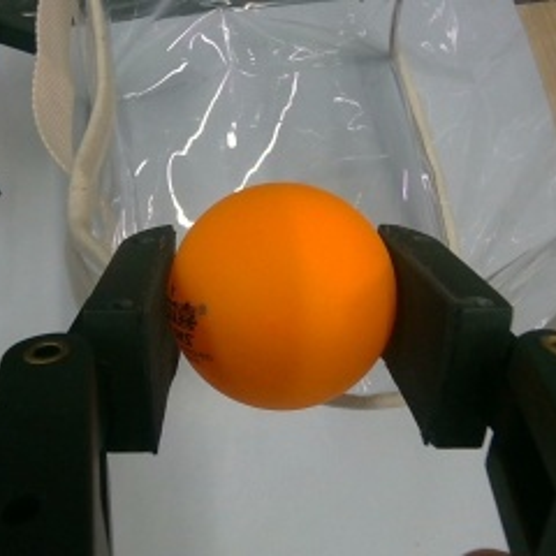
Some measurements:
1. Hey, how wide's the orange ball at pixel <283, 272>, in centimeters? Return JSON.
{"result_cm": 4.2}
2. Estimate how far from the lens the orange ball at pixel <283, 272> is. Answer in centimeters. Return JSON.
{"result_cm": 8.6}
